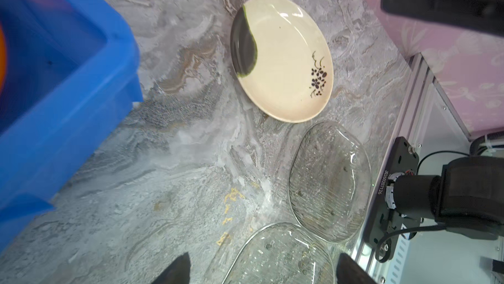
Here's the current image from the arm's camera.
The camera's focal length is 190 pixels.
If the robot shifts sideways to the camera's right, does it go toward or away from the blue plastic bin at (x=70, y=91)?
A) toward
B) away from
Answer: B)
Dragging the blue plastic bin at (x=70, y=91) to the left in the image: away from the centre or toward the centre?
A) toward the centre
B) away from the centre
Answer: B)
